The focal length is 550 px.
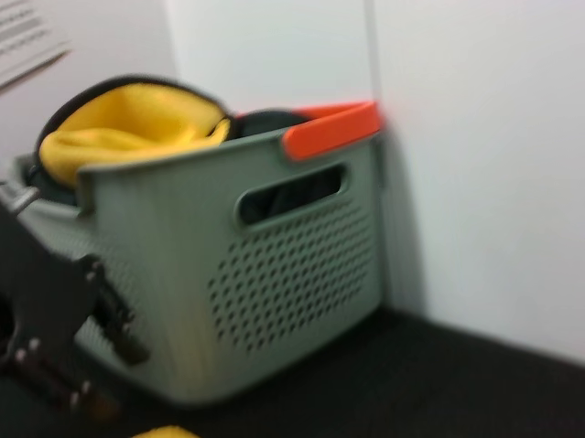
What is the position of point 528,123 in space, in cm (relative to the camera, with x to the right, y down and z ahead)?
(17.9, -7.2, 42.3)

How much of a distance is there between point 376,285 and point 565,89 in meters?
0.252

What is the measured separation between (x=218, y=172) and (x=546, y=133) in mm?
245

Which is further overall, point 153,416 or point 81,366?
point 81,366

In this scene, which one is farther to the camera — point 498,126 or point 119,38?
point 119,38

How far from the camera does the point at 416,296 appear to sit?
1.842 ft

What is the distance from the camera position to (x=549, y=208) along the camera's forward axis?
1.408 feet

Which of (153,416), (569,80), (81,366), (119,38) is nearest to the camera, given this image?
(569,80)

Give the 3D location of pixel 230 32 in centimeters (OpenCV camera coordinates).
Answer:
(-7.8, -23.6, 70.5)

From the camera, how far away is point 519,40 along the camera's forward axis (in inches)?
16.21

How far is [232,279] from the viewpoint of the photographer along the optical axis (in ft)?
1.434

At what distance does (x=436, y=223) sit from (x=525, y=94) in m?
0.145

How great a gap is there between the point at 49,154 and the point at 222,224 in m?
0.141

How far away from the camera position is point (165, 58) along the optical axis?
2.738ft

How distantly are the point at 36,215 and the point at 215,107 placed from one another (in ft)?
0.654

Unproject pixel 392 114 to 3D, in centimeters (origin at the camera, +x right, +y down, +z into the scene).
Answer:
(9.4, -9.9, 52.4)

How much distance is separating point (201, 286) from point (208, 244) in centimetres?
3.4

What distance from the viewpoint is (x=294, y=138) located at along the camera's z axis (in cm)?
42.7

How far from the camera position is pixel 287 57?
624 mm

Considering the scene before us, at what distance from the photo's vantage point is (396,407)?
0.424 metres

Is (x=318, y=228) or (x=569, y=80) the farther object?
(x=318, y=228)

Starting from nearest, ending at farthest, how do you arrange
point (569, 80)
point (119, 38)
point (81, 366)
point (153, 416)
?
point (569, 80) → point (153, 416) → point (81, 366) → point (119, 38)

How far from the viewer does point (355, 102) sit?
0.556m
